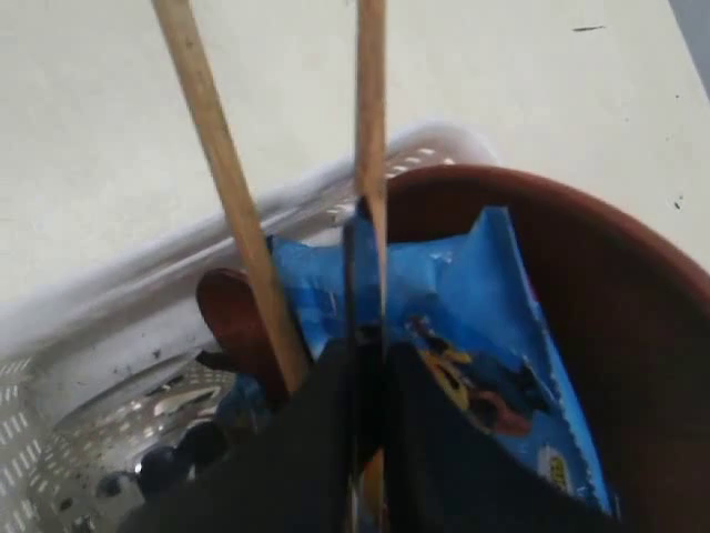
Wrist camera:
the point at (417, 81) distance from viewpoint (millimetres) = 228
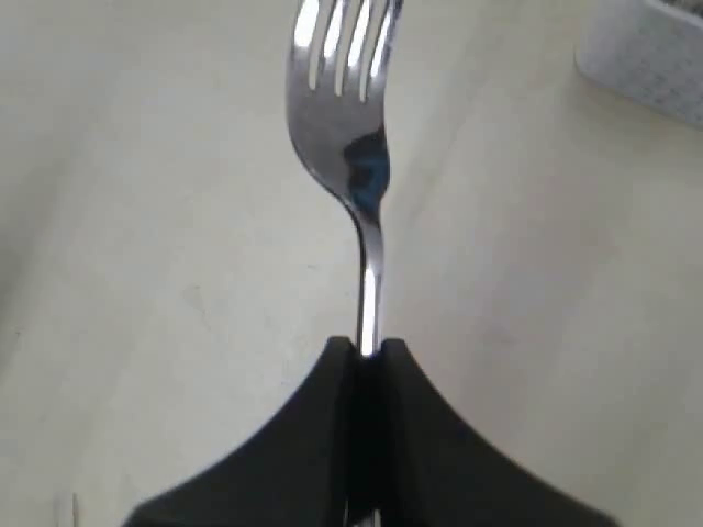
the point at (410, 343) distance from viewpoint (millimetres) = 264
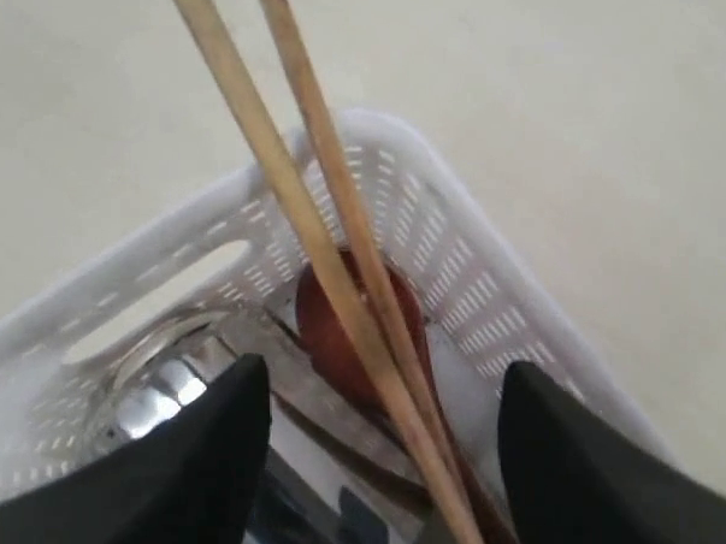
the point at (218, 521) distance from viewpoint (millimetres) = 89
